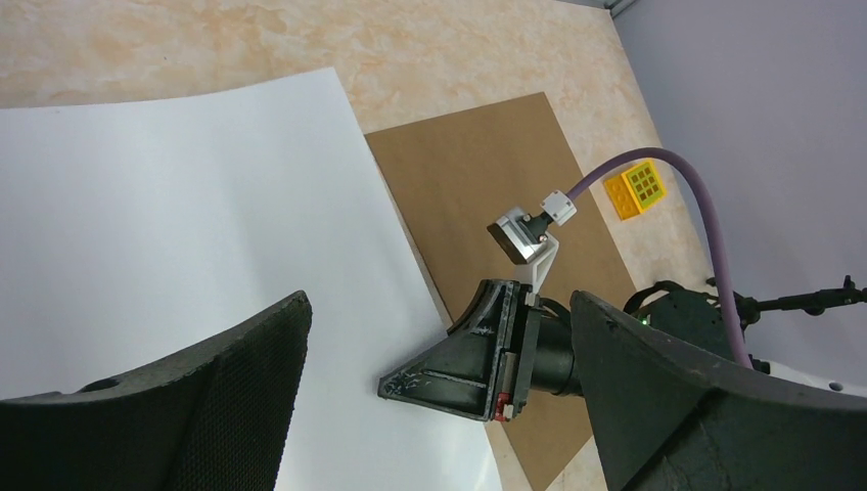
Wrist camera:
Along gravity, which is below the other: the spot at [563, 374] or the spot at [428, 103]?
The spot at [428, 103]

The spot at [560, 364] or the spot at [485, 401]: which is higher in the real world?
The spot at [560, 364]

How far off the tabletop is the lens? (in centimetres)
36.9 cm

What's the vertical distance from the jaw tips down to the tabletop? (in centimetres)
24.4 cm

